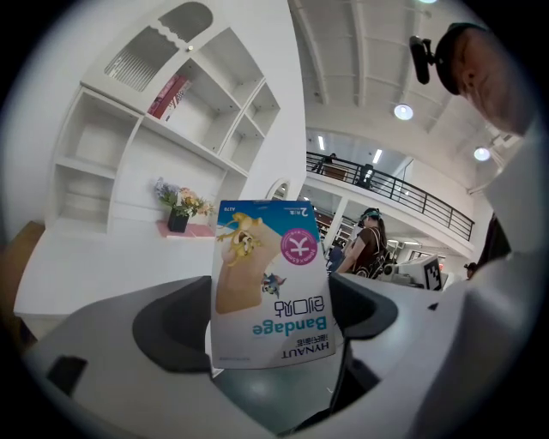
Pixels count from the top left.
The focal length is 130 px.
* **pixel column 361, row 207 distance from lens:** 3.690 metres.
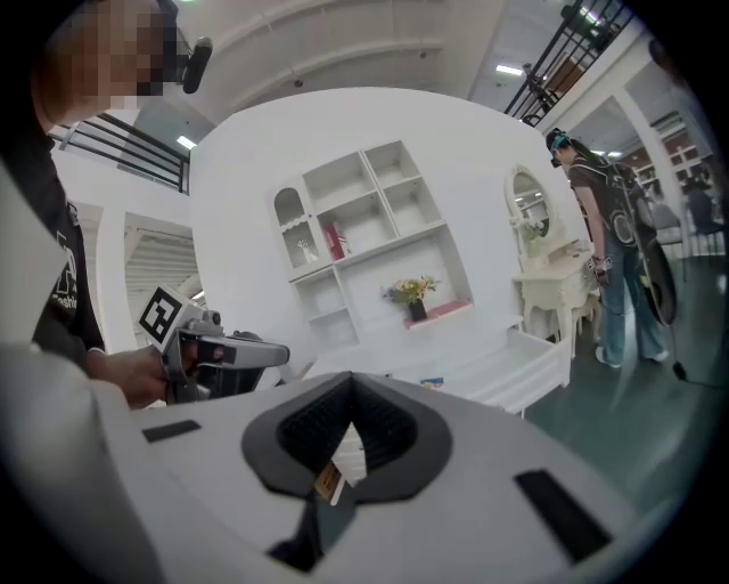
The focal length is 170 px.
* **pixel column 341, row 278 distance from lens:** 1.025 metres.
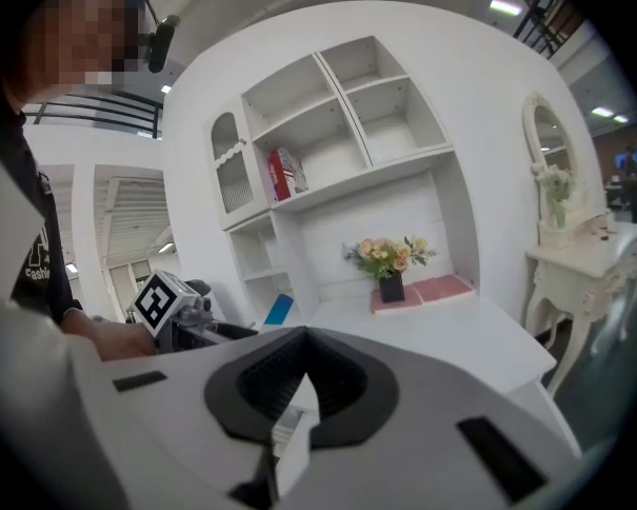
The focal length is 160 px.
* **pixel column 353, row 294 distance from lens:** 0.811 metres.
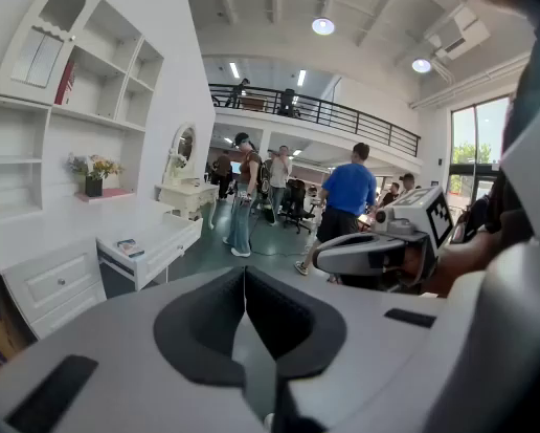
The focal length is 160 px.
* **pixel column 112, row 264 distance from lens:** 0.465 metres.
